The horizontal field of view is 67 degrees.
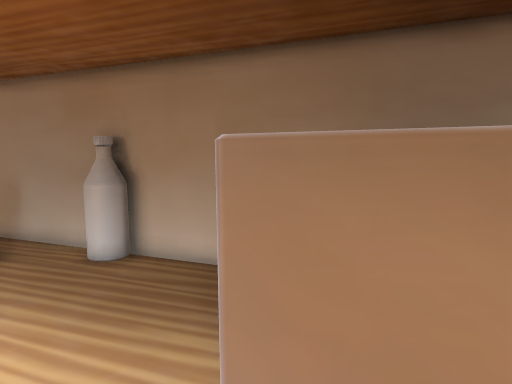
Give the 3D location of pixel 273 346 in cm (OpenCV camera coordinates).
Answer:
(1.0, 8.5, 21.5)

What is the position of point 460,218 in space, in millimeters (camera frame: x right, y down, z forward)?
(89, 12, 170)

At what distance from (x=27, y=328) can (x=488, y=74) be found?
65.8 centimetres

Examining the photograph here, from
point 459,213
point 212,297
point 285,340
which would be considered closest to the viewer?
point 459,213

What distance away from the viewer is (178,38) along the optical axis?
0.58 meters

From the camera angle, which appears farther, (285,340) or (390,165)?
(285,340)

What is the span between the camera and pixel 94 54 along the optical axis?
675 mm

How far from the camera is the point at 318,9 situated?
46.9 centimetres

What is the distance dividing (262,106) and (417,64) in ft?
0.79

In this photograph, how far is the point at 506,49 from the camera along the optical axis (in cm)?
49.6

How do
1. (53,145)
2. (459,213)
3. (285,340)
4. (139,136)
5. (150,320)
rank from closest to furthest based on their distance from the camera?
(459,213), (285,340), (150,320), (139,136), (53,145)

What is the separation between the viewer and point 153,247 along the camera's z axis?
0.77 metres

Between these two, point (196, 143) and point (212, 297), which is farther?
point (196, 143)

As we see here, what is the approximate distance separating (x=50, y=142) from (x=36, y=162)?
0.07 m

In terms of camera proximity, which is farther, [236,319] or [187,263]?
[187,263]

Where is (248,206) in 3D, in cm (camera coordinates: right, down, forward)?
(-0.4, 0.8, 21.3)

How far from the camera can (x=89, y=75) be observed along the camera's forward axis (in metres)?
0.79

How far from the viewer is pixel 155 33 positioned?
0.56 m

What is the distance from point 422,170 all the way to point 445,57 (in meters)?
0.43

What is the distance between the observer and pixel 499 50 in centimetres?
49.9

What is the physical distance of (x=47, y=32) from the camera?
0.55m

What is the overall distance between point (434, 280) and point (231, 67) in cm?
55.7

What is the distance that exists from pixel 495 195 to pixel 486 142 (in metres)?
0.02
